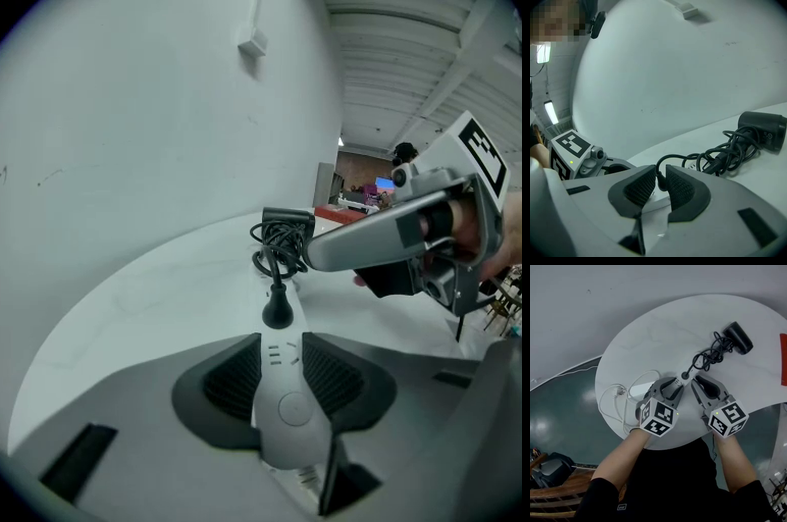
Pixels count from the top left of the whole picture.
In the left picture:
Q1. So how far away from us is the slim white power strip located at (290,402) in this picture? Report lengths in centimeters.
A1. About 9.0 cm from the camera.

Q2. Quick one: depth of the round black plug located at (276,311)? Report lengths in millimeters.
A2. Around 131 mm.

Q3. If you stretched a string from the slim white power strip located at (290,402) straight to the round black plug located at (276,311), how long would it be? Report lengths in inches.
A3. About 3.0 in.

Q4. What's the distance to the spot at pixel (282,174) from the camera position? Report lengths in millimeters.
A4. 683 mm.

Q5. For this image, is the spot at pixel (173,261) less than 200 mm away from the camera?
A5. No.

